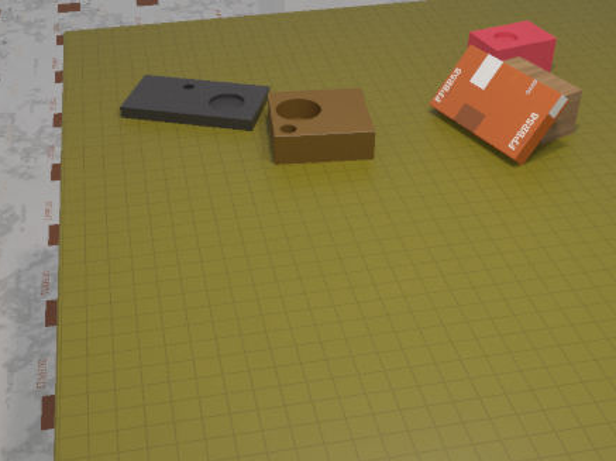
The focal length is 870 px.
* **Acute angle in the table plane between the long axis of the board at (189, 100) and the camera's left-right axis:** 11 deg
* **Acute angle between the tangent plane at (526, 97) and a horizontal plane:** 49 deg
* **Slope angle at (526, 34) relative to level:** 0 deg
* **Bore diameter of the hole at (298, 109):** 4.7 centimetres
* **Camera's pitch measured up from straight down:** 54 deg
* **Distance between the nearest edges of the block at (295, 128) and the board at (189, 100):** 1.0 centimetres
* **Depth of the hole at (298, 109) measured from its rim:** 2.3 centimetres
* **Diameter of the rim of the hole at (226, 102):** 4.0 centimetres
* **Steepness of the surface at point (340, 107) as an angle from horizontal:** 0 deg
